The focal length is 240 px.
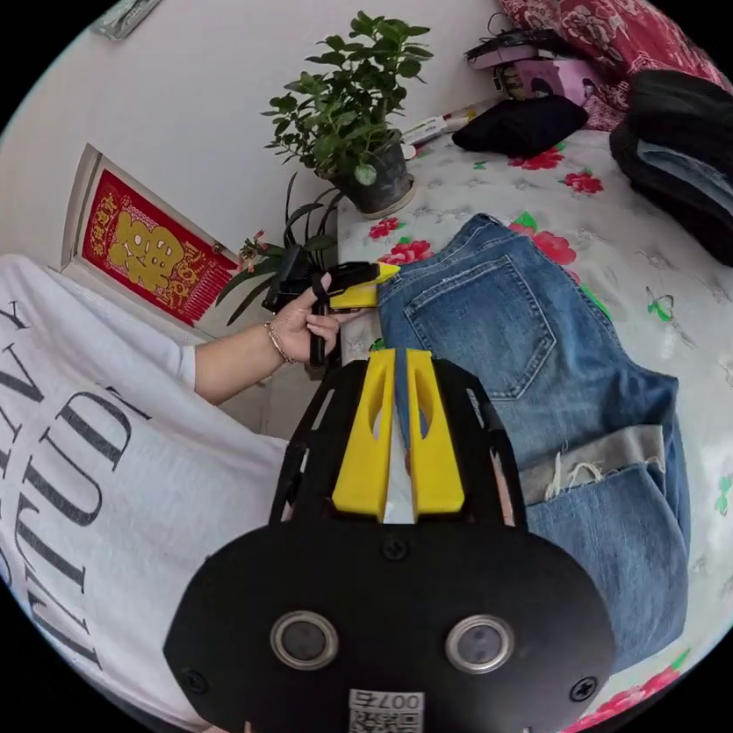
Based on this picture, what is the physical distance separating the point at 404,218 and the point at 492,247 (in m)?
0.339

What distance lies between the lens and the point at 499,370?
0.246m

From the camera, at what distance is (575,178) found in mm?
293

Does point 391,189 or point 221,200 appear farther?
point 221,200

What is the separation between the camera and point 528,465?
21.4 centimetres

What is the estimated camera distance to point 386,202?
555mm

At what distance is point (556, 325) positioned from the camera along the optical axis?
0.213 metres

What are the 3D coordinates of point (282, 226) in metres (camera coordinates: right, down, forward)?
(-0.422, -0.676, 1.052)

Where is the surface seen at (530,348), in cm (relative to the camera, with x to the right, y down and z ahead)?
(17.4, -1.9, 22.5)

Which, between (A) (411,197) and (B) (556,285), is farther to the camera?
(A) (411,197)

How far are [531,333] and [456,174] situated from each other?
559 mm

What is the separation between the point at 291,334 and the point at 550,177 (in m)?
0.614

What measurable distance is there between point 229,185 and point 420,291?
3.602ft

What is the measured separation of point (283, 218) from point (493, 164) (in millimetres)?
938

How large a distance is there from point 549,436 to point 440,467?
0.717 feet

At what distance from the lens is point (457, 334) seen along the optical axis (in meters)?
0.286

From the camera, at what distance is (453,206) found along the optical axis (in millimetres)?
463

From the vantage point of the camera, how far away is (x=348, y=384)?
0.099 meters

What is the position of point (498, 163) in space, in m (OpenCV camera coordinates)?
(0.324, -0.512, 0.434)

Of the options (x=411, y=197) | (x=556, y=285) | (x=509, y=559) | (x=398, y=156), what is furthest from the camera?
(x=411, y=197)

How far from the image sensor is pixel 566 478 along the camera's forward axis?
0.181 metres

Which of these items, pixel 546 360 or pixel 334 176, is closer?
pixel 546 360

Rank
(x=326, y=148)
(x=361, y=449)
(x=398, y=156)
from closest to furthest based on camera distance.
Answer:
(x=361, y=449), (x=326, y=148), (x=398, y=156)
